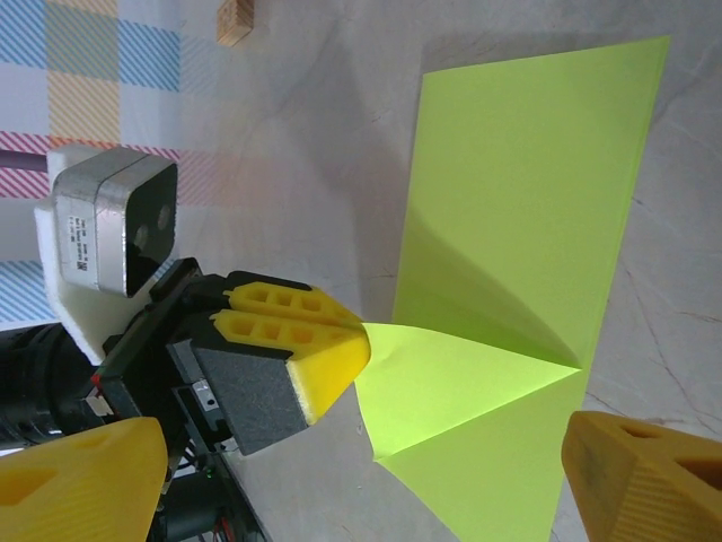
* **in-plane offset from the gripper's centerline to the creased lime-green paper sheet at (530,143):** right by 6 cm, up by 5 cm
* **measured depth of the creased lime-green paper sheet at (530,143):** 15 cm
